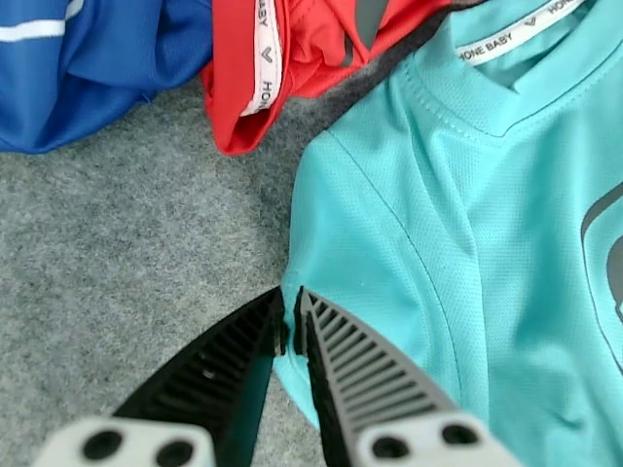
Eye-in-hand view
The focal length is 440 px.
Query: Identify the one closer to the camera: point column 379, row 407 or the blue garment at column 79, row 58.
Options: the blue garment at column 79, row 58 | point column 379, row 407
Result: point column 379, row 407
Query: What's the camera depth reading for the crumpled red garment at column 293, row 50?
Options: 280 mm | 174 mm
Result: 174 mm
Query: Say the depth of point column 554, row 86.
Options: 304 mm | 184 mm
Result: 184 mm
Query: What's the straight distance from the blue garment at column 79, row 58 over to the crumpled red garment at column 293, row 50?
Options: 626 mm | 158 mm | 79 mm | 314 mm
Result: 79 mm
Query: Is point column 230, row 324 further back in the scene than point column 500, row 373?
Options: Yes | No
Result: No
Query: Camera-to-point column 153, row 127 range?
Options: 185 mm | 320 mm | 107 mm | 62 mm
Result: 185 mm
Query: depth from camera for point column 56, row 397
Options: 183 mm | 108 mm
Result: 183 mm
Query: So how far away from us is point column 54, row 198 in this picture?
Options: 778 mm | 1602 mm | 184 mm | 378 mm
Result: 184 mm
